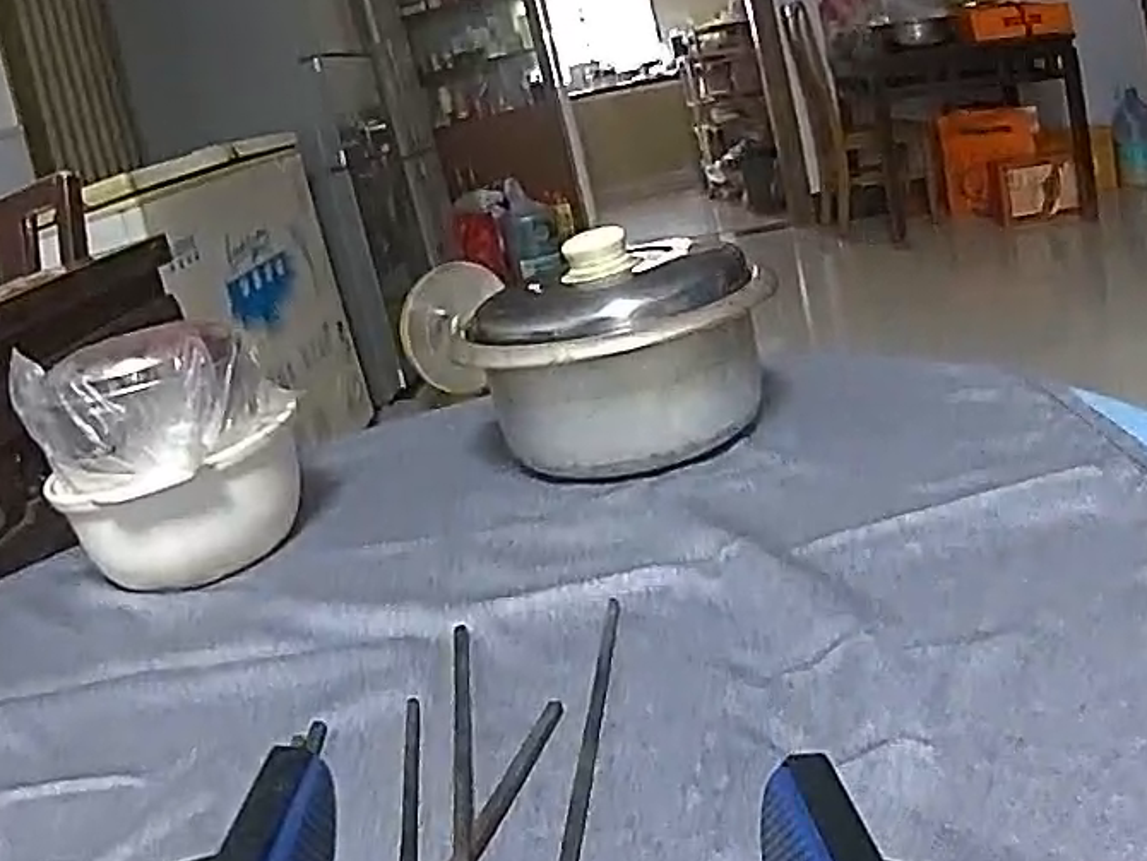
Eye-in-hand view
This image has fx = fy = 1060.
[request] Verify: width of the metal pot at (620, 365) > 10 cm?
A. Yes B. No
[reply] A
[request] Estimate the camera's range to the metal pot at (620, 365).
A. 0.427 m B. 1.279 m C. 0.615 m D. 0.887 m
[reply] C
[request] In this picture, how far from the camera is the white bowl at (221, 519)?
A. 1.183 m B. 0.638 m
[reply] B
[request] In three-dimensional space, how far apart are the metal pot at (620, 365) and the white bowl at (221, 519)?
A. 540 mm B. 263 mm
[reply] B
